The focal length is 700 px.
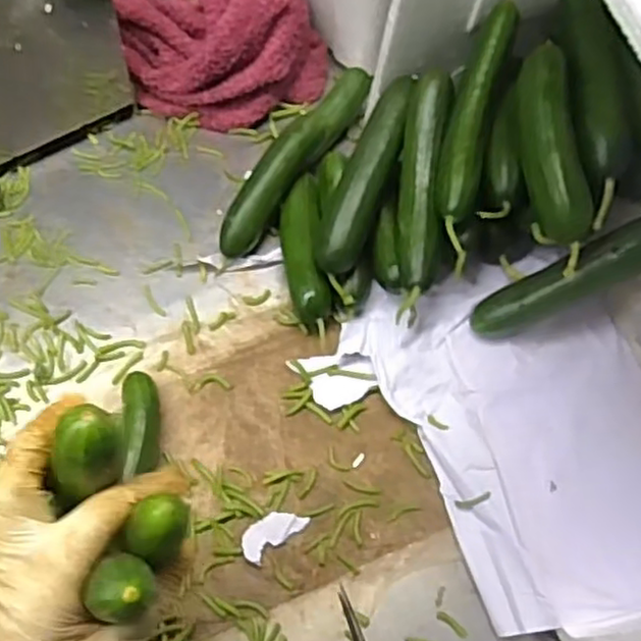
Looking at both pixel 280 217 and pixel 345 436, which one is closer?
pixel 345 436

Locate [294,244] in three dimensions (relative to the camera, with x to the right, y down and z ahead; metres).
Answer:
(-0.022, -0.056, 0.539)

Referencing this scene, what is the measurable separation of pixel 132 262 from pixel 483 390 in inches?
11.17

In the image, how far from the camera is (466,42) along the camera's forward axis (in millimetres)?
535

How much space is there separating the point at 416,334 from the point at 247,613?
228 millimetres

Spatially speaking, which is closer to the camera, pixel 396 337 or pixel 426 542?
pixel 426 542

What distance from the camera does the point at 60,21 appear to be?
0.641m

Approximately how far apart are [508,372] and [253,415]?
0.596ft

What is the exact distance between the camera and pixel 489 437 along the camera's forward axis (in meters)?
0.484

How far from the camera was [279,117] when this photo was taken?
24.46 inches

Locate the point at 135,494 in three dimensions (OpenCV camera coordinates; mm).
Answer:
(-82, 77, 297)

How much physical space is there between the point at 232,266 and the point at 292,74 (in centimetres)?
17.9

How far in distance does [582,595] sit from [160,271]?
14.71 inches

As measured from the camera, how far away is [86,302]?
20.95 inches

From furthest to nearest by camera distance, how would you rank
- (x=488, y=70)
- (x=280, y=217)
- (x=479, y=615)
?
(x=280, y=217) → (x=488, y=70) → (x=479, y=615)

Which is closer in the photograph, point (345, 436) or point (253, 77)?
point (345, 436)

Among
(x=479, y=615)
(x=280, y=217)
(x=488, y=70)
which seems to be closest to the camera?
(x=479, y=615)

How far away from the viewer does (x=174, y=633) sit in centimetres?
42.3

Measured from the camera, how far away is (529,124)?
476 mm

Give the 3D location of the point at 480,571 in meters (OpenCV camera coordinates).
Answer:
(0.104, 0.166, 0.459)

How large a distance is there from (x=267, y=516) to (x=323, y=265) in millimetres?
182

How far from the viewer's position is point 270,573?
44.9 cm

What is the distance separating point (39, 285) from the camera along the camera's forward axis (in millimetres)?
536
